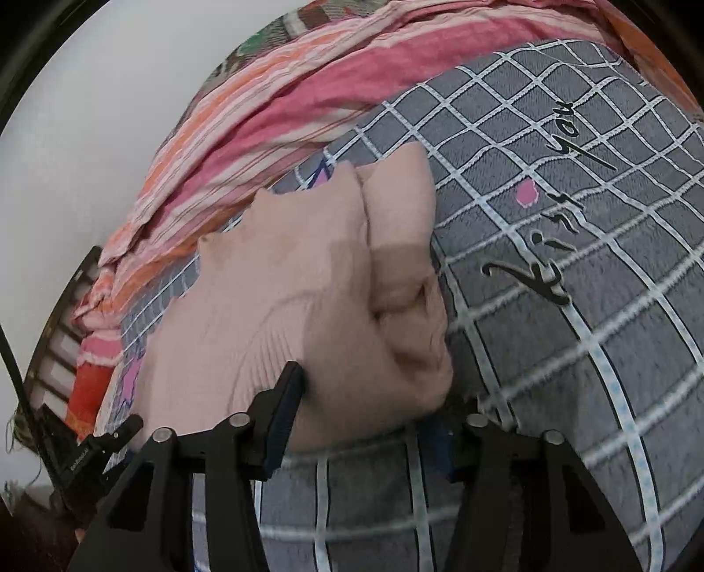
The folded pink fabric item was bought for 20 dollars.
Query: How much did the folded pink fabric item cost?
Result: The folded pink fabric item cost 20 dollars.
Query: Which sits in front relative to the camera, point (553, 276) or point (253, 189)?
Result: Point (553, 276).
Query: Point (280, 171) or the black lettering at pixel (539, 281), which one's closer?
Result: The black lettering at pixel (539, 281).
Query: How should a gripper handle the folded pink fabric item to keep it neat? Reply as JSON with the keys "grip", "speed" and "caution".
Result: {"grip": "gentle but secure, holding all the folded layers together", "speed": "slow", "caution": "avoid pulling on a single layer, which could unfold or stretch it"}
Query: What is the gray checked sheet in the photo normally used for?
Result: It is normally used to cover a mattress.
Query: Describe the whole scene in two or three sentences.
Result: A folded piece of pink knitted fabric lies on a gray checked sheet printed with black lettering. Behind it is a bunched striped cloth in pink, orange and white, next to a pale wall. The black fingers of a gripper reach in from the bottom of the view.
